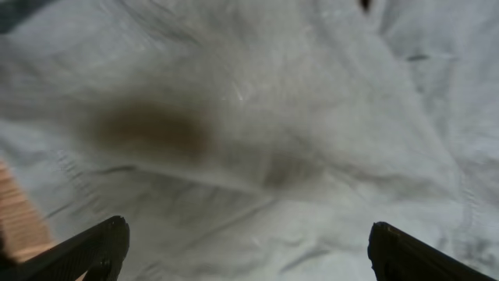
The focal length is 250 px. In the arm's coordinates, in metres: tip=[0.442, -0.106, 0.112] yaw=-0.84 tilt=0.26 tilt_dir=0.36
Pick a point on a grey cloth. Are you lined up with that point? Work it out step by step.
Grey cloth: pixel (236, 122)
Spot straight below the gripper: (236, 151)
Gap right in the image ~ 0.001 m
Gap up in the image ~ 0.025 m
Image right, in the arm's axes = (cos(yaw), sin(yaw)) = (cos(-0.84), sin(-0.84)) = (0.667, -0.745)
Image up, in the arm's axes = (-sin(yaw), cos(yaw)) = (0.745, 0.667)
Move = gap right * image right + gap up * image up = 0.001 * (0.667, -0.745) + 0.025 * (0.745, 0.667) = (0.019, 0.016) m
Target = tip + move = (0.442, -0.106) + (0.019, 0.016) = (0.461, -0.090) m
Distance to move = sqrt(0.019**2 + 0.016**2) = 0.025 m
Lined up (within 0.02 m)? 0.025 >= 0.02, so no
